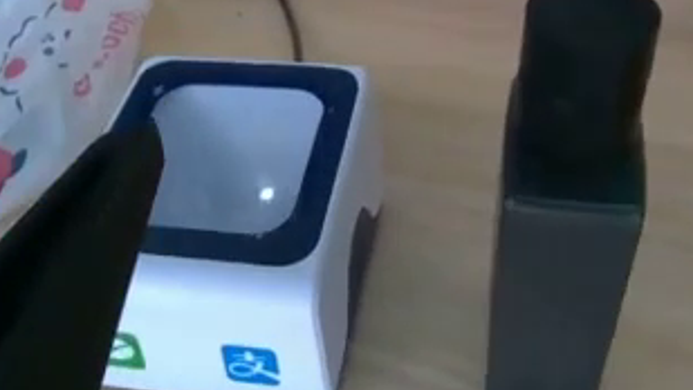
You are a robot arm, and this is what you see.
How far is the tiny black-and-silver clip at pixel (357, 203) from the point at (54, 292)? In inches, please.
I can't see the tiny black-and-silver clip here.
Point to the white scanner, then give the depth in inches.
(241, 249), 9.2 inches
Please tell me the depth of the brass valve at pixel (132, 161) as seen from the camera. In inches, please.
I don't see a brass valve.
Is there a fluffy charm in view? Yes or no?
no
How far is it from the point at (61, 72) over to the point at (604, 350)? In inches, please.
10.6 inches
Depth to the point at (449, 52), please. In inches, please.
16.2 inches
